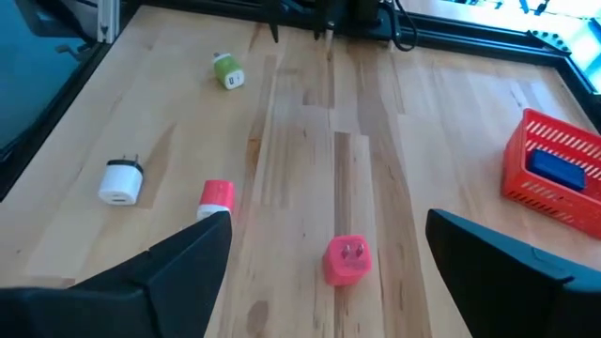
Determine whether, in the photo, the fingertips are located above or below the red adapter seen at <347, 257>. above
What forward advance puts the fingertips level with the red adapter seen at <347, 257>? approximately 11.8 cm
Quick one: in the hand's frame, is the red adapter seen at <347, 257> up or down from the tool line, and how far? down: 10.4 cm
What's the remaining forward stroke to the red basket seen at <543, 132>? approximately 27.9 cm
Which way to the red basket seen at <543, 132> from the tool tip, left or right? right
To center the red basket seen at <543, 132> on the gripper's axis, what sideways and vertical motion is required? right: 28.9 cm, then down: 3.5 cm
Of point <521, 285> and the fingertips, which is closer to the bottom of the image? point <521, 285>
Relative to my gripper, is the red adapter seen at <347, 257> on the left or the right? right
